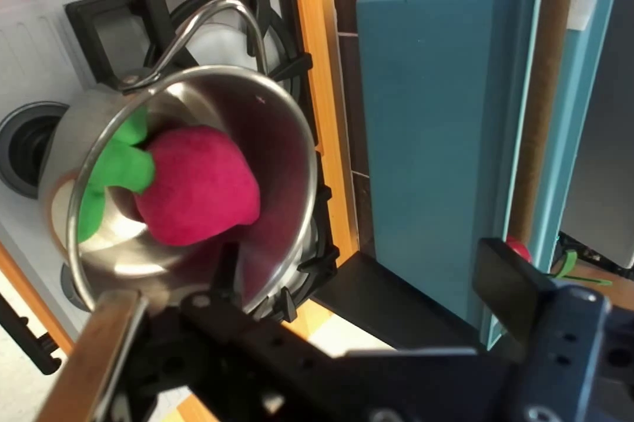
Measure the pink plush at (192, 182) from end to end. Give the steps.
Physical size ~ 6.1 cm
Endpoints: (136, 202), (247, 164)
Size in pixels = sqrt((247 - 136)**2 + (202 - 164)**2) = 117 px
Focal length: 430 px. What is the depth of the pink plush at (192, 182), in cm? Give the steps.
Distance = focal length * physical size / size in pixels = 430 * 6.1 / 117 = 22.4 cm
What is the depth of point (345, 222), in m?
0.427
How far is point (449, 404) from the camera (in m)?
0.079
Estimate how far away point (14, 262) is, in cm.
23.1
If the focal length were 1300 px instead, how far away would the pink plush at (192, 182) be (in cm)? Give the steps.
Distance = focal length * physical size / size in pixels = 1300 * 6.1 / 117 = 67.8 cm
